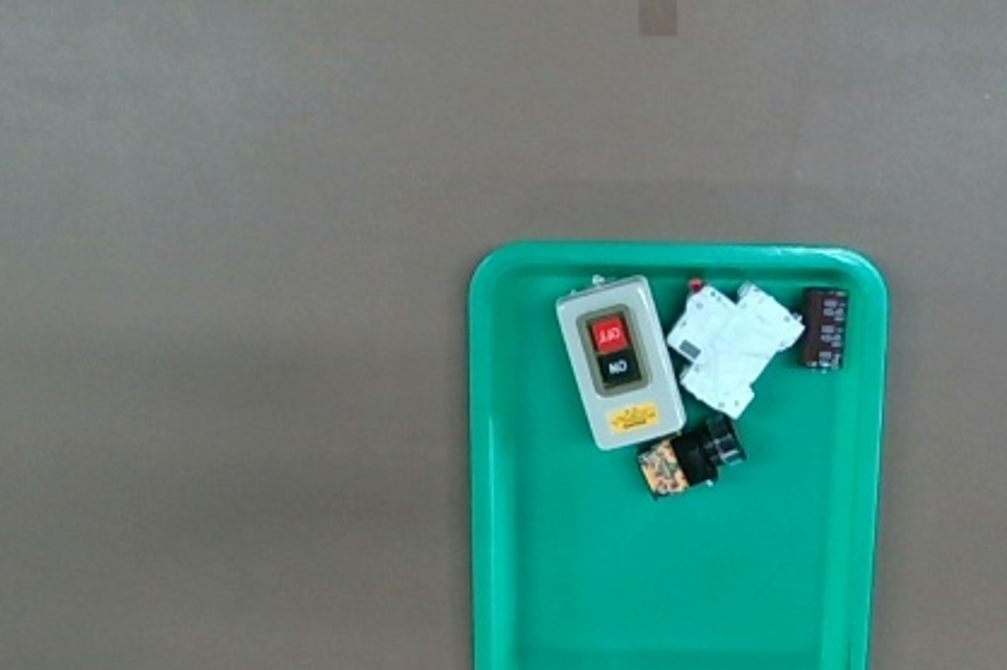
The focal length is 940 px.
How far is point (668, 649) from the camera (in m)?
0.66
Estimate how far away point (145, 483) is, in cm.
64.0
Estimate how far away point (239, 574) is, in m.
0.65
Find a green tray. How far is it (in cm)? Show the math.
Pixel: (514, 608)
Endpoints: (470, 485), (880, 491)
Size in pixels = sqrt((880 - 470)^2 + (491 - 485)^2) = 410 px
Physical size ≈ 27.0 cm
Distance = focal length * physical size / size in pixels = 940 * 27.0 / 410 = 61.9 cm
